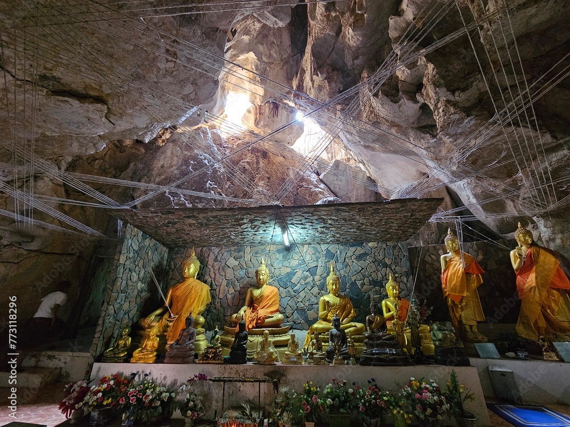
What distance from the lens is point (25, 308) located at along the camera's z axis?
6.68 meters

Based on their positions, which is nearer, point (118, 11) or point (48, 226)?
point (118, 11)

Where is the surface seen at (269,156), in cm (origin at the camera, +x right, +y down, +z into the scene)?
(-78, -297, 1320)

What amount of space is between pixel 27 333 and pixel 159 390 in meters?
4.98

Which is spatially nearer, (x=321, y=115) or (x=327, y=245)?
(x=321, y=115)

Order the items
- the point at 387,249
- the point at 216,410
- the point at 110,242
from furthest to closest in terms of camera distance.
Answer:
the point at 110,242 → the point at 387,249 → the point at 216,410

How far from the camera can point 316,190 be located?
13023mm

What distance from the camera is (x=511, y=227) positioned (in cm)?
705

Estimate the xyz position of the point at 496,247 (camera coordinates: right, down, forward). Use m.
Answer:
(6.30, 1.03, 7.60)

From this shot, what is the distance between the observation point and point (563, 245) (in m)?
5.67

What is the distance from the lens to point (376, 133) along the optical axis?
6367mm

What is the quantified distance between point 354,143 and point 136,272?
688cm

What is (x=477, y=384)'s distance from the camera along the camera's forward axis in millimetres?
3969

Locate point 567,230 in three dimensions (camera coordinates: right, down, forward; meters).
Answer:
(6.20, 0.38, 5.59)

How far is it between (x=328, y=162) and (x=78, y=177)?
9.51m

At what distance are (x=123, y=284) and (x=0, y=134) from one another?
3.41 metres

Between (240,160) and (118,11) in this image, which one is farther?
(240,160)

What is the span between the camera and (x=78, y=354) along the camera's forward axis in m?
5.14

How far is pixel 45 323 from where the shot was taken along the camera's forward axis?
20.9 ft

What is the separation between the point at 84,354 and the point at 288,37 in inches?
471

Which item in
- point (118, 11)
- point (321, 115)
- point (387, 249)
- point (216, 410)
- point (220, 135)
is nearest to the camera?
point (118, 11)

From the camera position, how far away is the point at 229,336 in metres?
5.82

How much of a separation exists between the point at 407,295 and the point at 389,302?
832 mm
